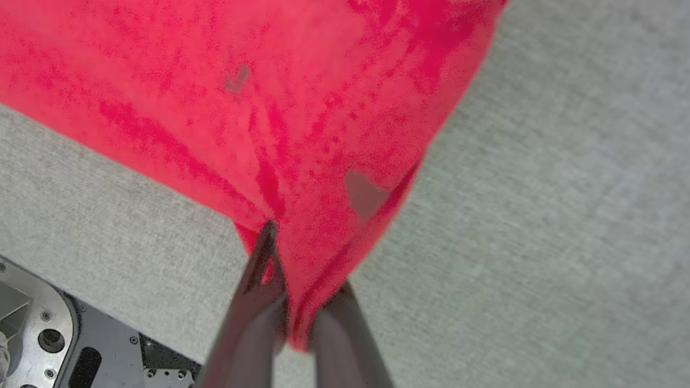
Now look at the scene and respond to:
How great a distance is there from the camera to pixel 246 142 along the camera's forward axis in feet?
0.365

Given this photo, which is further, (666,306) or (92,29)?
(666,306)

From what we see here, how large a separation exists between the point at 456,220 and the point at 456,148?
2.1 cm

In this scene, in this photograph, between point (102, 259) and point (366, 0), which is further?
point (102, 259)

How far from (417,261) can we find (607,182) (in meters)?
0.055

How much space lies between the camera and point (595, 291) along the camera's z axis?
13.1 cm

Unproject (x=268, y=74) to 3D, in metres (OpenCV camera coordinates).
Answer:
(-0.020, -0.031, 0.106)

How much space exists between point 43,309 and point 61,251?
0.287 meters

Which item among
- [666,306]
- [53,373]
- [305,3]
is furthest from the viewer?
[53,373]

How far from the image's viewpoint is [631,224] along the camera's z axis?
12.4cm

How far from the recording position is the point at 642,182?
0.121m

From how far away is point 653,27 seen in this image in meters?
0.110

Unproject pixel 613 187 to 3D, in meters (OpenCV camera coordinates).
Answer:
(0.072, -0.002, 0.121)

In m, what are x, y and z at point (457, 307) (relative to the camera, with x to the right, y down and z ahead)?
(0.034, 0.035, 0.134)

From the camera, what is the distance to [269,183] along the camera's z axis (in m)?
0.111

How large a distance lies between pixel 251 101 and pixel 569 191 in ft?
0.295

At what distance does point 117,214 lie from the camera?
0.130 m

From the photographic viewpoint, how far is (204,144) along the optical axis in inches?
4.47

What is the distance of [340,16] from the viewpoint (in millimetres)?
102

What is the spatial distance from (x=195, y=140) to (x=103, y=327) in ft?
1.077

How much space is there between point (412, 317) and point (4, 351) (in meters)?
0.378

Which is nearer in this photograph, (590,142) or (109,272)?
(590,142)

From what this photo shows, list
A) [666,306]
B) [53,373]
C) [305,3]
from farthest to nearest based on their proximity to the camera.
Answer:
[53,373], [666,306], [305,3]
